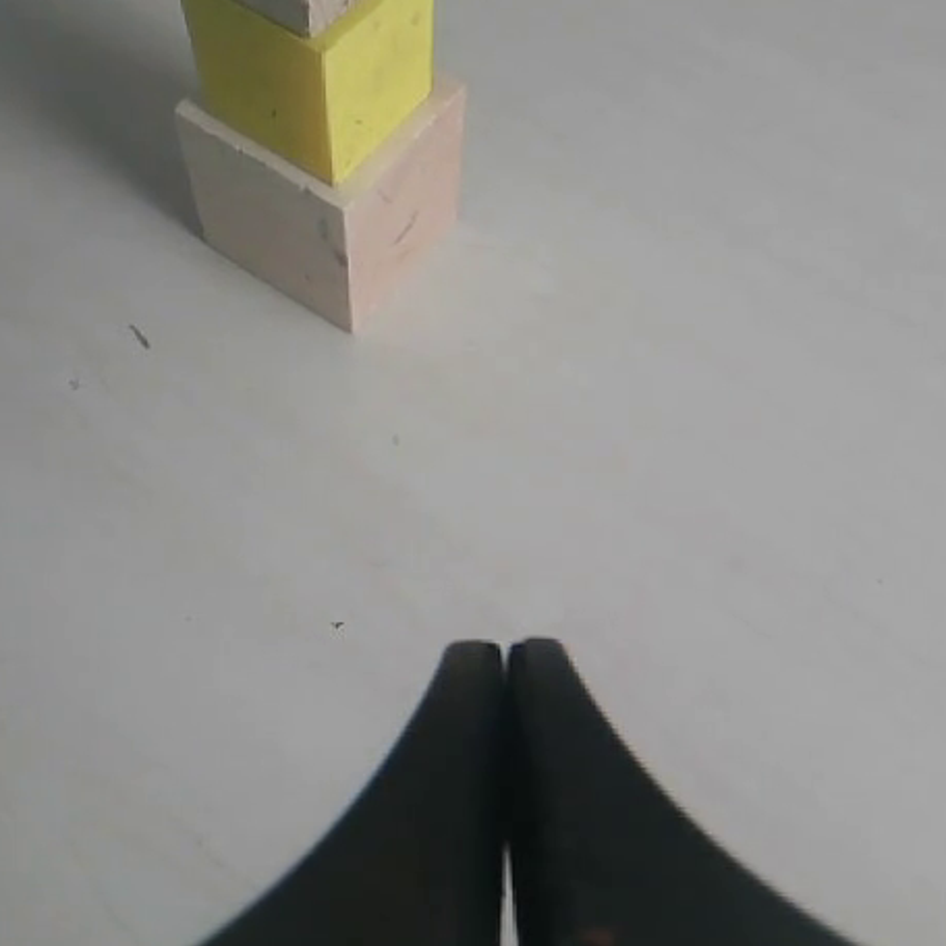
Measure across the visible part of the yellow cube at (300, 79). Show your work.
Actual size ≈ 8.2 cm
Opposite edges: (202, 79), (432, 79)
Apparent size = 432 - 202 = 230 px
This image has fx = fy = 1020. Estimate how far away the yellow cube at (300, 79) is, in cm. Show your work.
Depth = focal length · actual size / apparent size = 1020 · 8.2 / 230 = 36.4 cm
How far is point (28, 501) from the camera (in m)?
0.387
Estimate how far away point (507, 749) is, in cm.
9.7
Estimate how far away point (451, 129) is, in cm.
40.6
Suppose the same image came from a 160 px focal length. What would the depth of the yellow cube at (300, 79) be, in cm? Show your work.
Depth = focal length · actual size / apparent size = 160 · 8.2 / 230 = 5.7 cm
